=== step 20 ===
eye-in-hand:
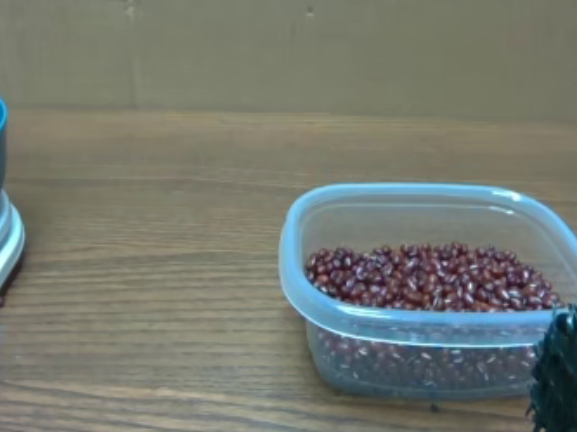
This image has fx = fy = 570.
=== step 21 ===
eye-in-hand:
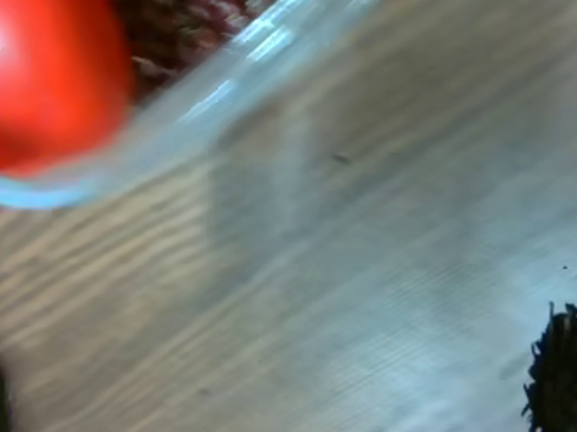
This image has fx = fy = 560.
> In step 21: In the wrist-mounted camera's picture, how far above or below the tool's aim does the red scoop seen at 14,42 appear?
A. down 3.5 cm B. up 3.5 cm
B
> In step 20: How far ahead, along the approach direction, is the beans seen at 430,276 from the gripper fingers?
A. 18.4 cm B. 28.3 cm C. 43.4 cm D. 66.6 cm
A
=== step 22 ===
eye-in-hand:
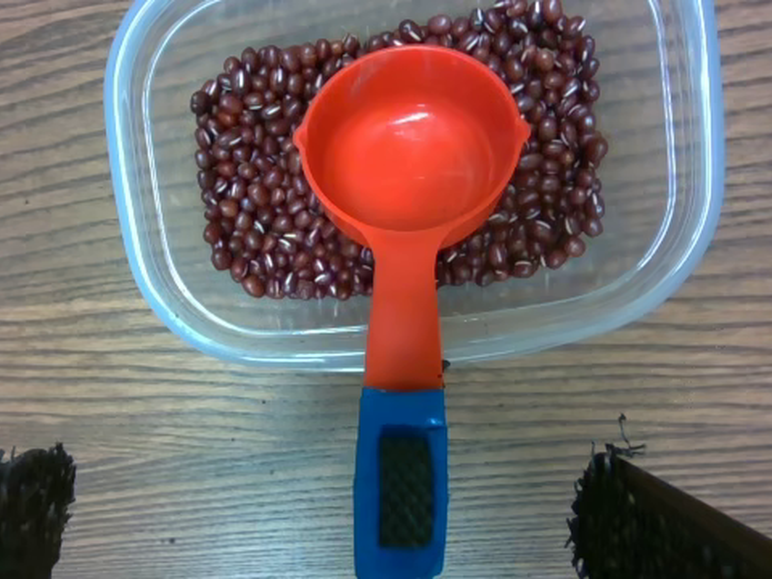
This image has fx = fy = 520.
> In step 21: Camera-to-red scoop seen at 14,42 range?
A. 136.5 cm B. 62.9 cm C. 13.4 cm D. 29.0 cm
C
